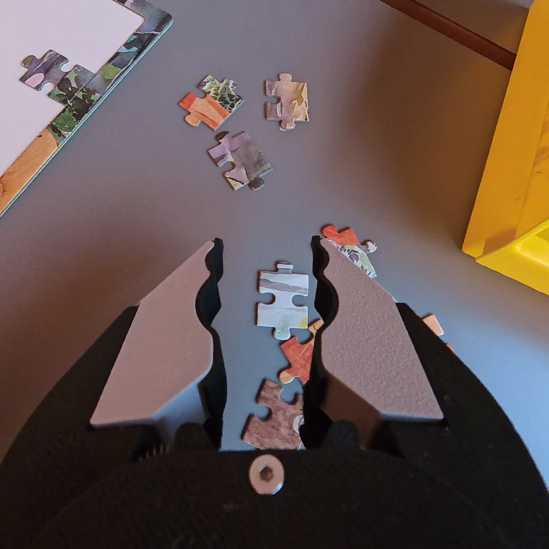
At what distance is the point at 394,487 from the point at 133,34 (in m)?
0.292

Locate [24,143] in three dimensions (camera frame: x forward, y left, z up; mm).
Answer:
(185, 159, 84)

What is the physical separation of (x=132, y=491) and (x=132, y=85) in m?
0.242

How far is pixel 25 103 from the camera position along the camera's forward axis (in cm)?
19.0

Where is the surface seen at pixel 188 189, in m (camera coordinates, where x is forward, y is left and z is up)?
(0.194, 0.057, 0.056)

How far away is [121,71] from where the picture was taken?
204mm

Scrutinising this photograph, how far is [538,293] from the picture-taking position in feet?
0.692

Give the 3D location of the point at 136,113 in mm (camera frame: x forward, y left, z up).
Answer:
(200, 95, 111)

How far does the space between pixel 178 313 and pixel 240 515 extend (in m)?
0.056

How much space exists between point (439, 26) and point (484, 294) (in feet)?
0.763

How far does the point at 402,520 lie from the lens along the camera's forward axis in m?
0.046

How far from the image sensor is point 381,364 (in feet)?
0.246

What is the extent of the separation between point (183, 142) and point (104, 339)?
162mm

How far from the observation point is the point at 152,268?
7.08 inches

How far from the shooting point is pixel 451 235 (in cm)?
21.2

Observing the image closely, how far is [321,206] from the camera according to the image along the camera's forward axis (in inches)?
8.02

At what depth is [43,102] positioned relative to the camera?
0.192m
